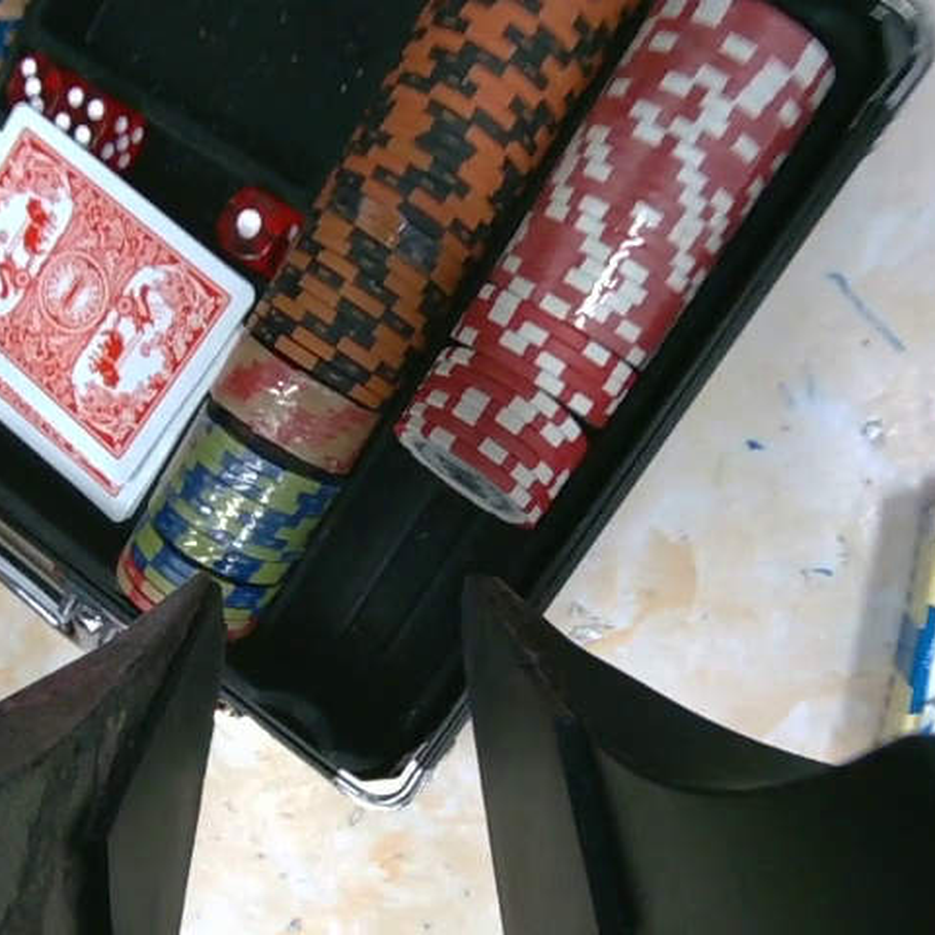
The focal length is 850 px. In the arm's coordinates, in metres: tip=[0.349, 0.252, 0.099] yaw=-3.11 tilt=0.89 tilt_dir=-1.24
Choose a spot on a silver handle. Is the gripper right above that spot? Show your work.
Silver handle: at (78, 614)
Spot straight below the gripper: (447, 542)
Error right in the image ≈ -0.098 m
Error up in the image ≈ -0.021 m
Image right, in the arm's axes = (cos(yaw), sin(yaw)) = (cos(-3.11), sin(-3.11)) = (-1.000, -0.032)
Image up, in the arm's axes = (-sin(yaw), cos(yaw)) = (0.032, -1.000)
Move = error right × image right + error up × image up = -0.098 × (-1.000, -0.032) + (-0.021) × (0.032, -1.000) = (0.097, 0.024) m
New position = tip + move = (0.349, 0.252) + (0.097, 0.024) = (0.446, 0.276) m
Length of the move = √(0.097² + 0.024²) = 0.100 m
Lined up (within 0.02 m)? 0.100 ≥ 0.02, so no
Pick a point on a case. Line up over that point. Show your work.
Case: at (250, 76)
Spot straight below the gripper: (447, 542)
Error right in the image ≈ -0.053 m
Error up in the image ≈ 0.124 m
Image right, in the arm's axes = (cos(yaw), sin(yaw)) = (cos(-3.11), sin(-3.11)) = (-1.000, -0.032)
Image up, in the arm's axes = (-sin(yaw), cos(yaw)) = (0.032, -1.000)
Move = error right × image right + error up × image up = -0.053 × (-1.000, -0.032) + 0.124 × (0.032, -1.000) = (0.057, -0.122) m
New position = tip + move = (0.349, 0.252) + (0.057, -0.122) = (0.406, 0.130) m
Length of the move = √(0.057² + (-0.122)²) = 0.135 m
Already lined up (within 0.02 m)? 0.135 ≥ 0.02, so no
